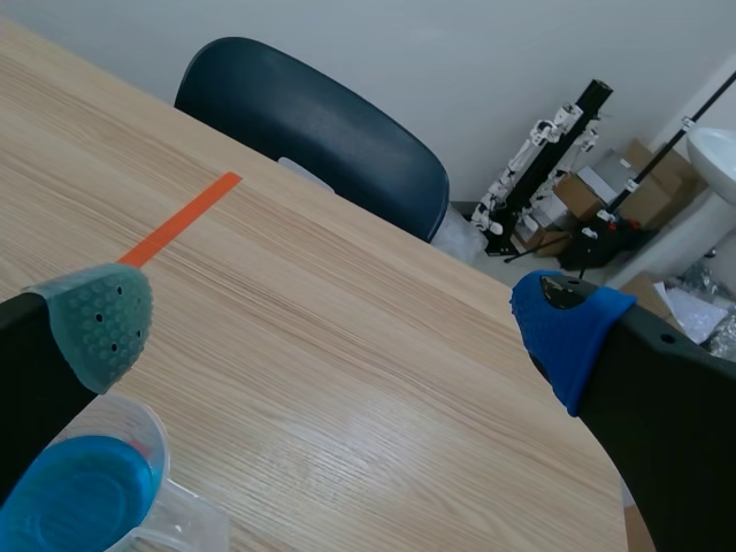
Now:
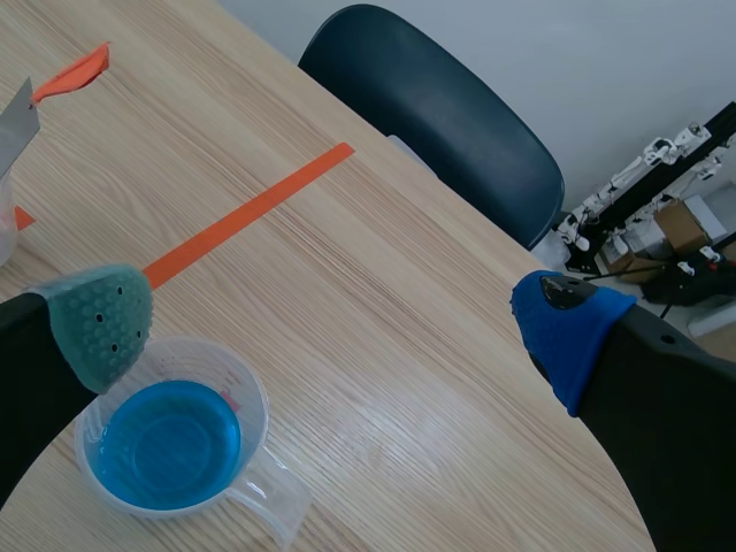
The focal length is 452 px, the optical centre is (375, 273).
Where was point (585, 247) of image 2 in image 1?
[499, 231]
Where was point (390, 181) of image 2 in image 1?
[282, 201]
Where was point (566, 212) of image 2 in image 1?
[474, 201]
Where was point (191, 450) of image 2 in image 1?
[104, 504]
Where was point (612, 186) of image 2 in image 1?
[510, 171]
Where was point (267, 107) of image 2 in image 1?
[144, 150]
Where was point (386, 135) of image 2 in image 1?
[276, 158]
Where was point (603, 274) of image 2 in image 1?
[521, 252]
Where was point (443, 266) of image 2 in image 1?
[346, 272]
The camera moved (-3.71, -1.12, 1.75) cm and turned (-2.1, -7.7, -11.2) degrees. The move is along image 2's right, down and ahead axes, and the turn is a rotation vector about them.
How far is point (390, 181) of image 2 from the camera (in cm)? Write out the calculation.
Same point in image 1: (282, 201)
Lens distortion: small
Without the rotation = (282, 201) rotated by (2.1, 7.7, 11.2) degrees = (360, 175)
Parallax in x = 360 - 390 = -30 px
Pixels from centre = 360 - 375 = -15 px
Depth = (focal length × move right - pixels from centre × move ahead) / parallax = (452 × (-3.71) - (-15) × 1.75) / (-30) = (-1676.92 - (-26.25)) / (-30) = -1650.67 / (-30) = 55.0 cm
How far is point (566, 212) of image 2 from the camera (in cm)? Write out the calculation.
Same point in image 1: (474, 201)
Lens distortion: small
Without the rotation = (474, 201) rotated by (2.1, 7.7, 11.2) degrees = (555, 208)
Parallax in x = 555 - 566 = -11 px
Pixels from centre = 555 - 375 = 180 px
Depth = (focal length × move right - pixels from centre × move ahead) / parallax = (452 × (-3.71) - 180 × 1.75) / (-11) = (-1676.92 - 315) / (-11) = -1991.92 / (-11) = 181.1 cm
